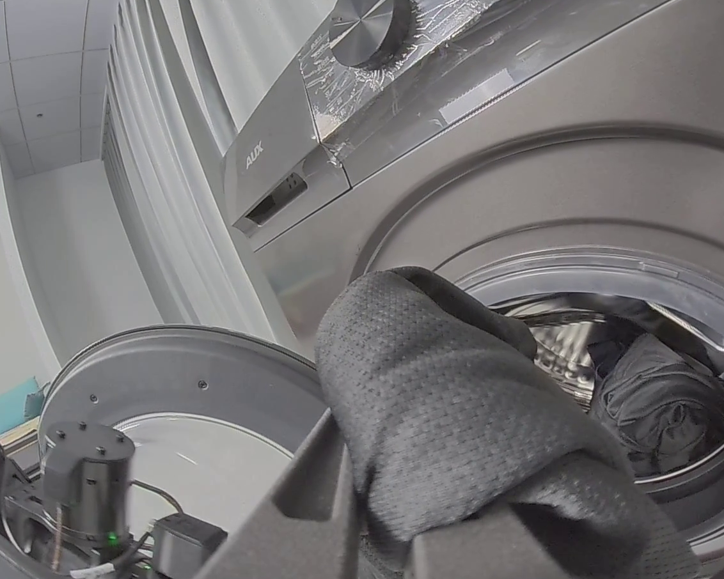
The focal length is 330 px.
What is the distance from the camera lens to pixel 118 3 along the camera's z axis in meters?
1.463

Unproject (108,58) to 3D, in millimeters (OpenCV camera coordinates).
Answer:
(-2235, -1843, 1970)

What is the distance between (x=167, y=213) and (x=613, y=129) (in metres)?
2.180

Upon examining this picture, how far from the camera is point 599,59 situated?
10.2 cm

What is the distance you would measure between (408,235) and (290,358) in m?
0.181

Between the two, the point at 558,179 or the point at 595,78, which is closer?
the point at 595,78

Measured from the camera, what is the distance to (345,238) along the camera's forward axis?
271 millimetres

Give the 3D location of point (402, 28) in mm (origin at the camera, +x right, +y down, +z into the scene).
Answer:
(22, -140, 143)

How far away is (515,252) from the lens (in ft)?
0.622

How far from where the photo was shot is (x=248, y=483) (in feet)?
0.961

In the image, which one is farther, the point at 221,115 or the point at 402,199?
the point at 221,115

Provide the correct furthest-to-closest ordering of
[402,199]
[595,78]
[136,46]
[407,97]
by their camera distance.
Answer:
1. [136,46]
2. [402,199]
3. [407,97]
4. [595,78]

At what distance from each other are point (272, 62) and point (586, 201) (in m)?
1.126

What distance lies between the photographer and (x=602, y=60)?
102mm

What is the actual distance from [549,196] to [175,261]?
232.8 centimetres

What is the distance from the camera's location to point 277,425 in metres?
0.324

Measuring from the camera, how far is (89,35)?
162.0 centimetres
